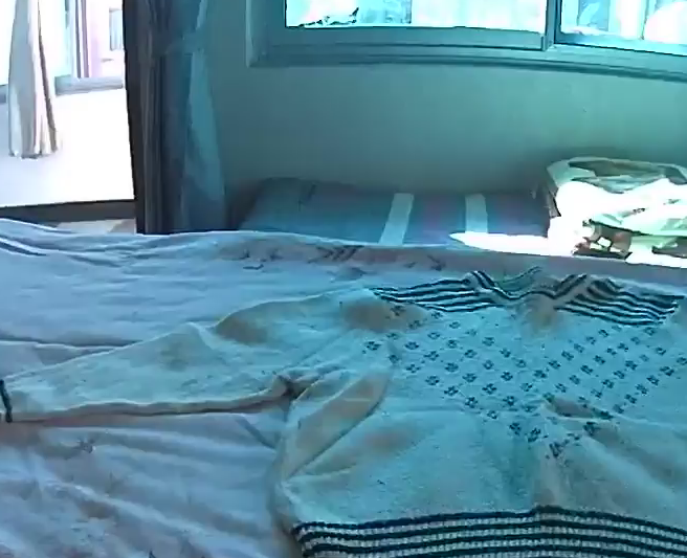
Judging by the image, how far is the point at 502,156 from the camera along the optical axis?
7.747 ft

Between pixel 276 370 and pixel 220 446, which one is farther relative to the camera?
pixel 276 370

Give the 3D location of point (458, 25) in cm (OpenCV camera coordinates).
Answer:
(33.4, -79.8, 233.9)

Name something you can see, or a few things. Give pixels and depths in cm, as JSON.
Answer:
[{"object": "small cream knit sweater", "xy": [525, 425], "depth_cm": 57.8}]

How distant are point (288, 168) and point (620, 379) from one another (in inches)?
74.49

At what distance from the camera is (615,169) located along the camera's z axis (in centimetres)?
213.9

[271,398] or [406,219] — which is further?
[406,219]

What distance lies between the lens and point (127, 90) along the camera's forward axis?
2359 millimetres

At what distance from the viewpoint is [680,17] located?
2.278 metres

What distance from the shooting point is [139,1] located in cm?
220.1

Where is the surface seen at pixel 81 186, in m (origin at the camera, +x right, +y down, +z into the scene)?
(-1.312, -0.492, 3.769)

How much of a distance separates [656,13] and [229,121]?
138.8 cm

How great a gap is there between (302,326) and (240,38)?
1.789m

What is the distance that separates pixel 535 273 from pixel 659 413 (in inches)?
10.68

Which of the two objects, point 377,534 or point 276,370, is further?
point 276,370

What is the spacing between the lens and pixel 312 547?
0.460 m

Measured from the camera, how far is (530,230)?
6.602 ft

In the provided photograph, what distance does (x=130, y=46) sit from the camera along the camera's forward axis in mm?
2296
